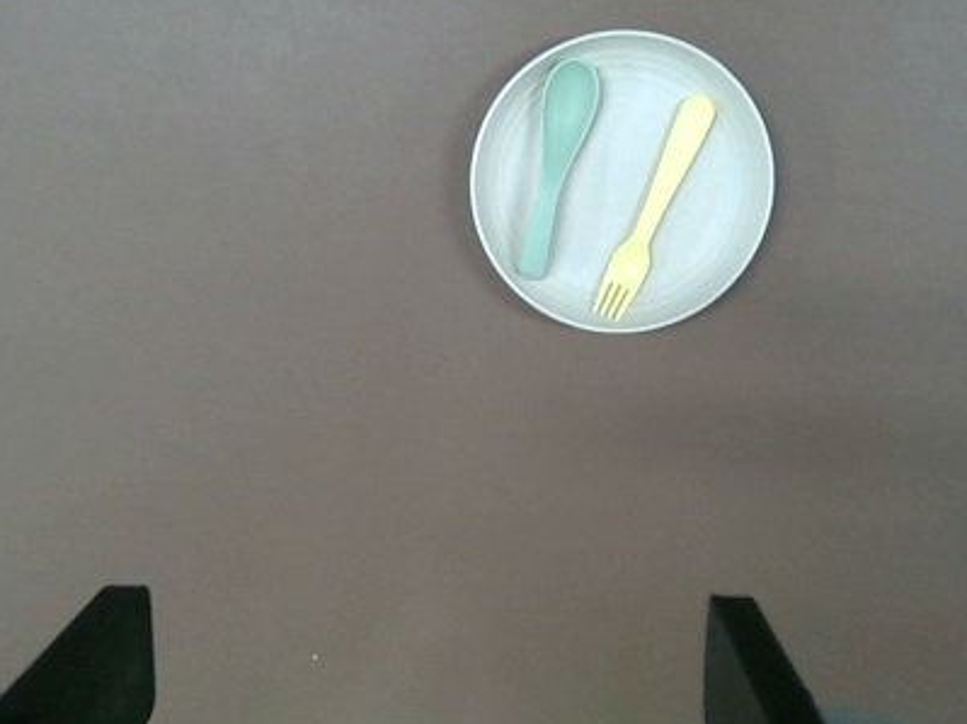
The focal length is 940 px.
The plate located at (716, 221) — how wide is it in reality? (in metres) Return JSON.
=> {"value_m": 0.202}
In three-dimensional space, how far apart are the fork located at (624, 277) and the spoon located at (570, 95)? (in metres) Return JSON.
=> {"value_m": 0.128}
